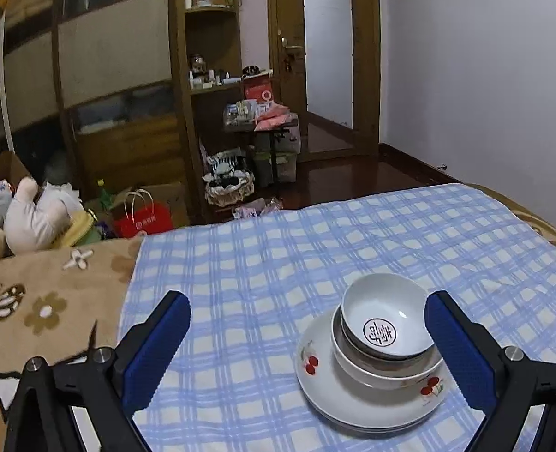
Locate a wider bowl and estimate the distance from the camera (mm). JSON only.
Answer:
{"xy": [381, 369], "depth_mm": 235}

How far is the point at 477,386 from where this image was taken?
0.058 metres

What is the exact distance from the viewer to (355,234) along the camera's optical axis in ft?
1.790

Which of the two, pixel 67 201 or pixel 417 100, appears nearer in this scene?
pixel 67 201

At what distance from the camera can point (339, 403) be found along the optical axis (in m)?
0.269

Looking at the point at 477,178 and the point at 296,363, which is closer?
the point at 296,363

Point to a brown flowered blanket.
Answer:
(12,327)

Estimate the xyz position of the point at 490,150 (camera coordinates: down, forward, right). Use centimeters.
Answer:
(-41.8, 122.8, 118.4)

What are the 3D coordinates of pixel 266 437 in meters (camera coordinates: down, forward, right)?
(0.229, 0.246, -0.020)

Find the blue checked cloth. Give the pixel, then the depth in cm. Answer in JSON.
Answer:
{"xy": [266, 281], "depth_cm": 46.6}

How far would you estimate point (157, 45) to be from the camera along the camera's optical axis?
3.585 ft

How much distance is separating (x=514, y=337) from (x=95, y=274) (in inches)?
29.60

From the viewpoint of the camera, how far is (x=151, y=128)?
1352 mm

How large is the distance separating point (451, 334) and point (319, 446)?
0.248 meters

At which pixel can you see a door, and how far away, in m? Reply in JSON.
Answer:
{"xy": [326, 50], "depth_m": 1.872}

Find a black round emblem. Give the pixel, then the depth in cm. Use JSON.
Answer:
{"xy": [383, 324], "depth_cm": 30.3}

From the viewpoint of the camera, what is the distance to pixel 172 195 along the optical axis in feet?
4.198

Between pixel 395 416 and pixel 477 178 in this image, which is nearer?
pixel 395 416

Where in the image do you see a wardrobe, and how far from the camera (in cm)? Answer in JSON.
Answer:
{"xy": [104, 73], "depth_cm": 108.3}

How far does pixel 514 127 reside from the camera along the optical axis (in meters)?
1.020

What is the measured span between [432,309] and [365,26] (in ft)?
7.840

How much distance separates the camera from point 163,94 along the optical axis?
4.228 ft

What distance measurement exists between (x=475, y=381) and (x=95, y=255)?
0.693m
